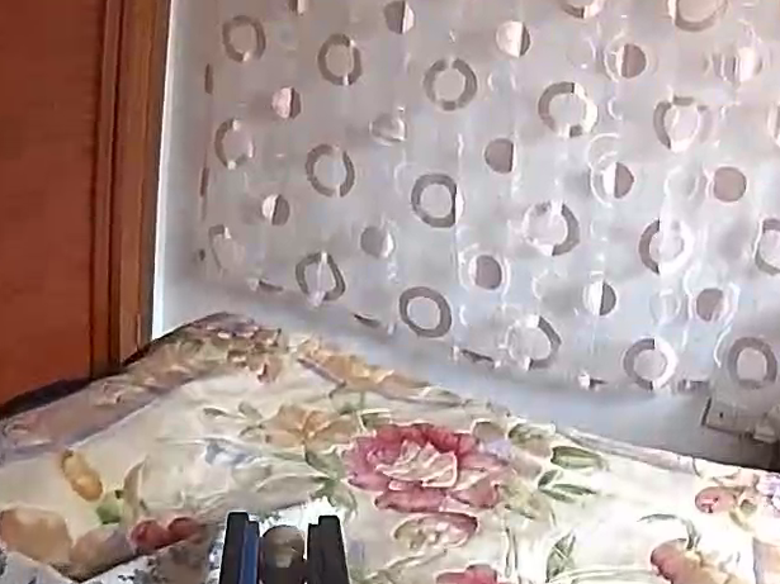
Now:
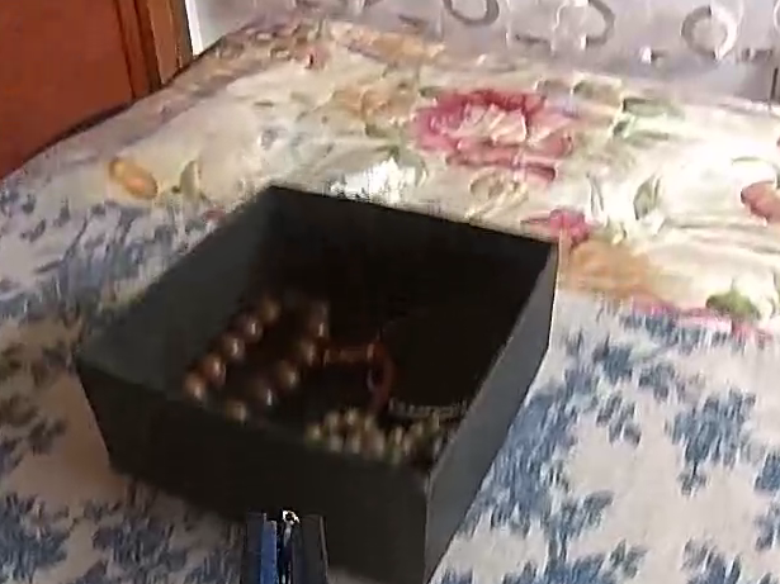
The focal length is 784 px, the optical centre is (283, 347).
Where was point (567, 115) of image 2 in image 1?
[498, 462]
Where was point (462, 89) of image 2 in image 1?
[402, 422]
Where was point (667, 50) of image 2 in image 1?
[606, 378]
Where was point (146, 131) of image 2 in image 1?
[100, 424]
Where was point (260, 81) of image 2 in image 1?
[213, 387]
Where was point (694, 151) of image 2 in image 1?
[612, 507]
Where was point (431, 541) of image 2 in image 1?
out of view
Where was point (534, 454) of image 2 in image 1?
out of view
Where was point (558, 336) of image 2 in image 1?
out of view
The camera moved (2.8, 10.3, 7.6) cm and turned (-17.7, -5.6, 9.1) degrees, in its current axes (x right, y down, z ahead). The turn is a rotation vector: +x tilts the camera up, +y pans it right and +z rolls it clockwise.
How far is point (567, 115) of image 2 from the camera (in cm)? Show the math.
Match in image 1: (498, 462)
Lens distortion: too large to triangulate
Estimated depth ≈ 113.9 cm
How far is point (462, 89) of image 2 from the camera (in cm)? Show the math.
Match in image 1: (402, 422)
Lens distortion: too large to triangulate
Estimated depth ≈ 125.1 cm
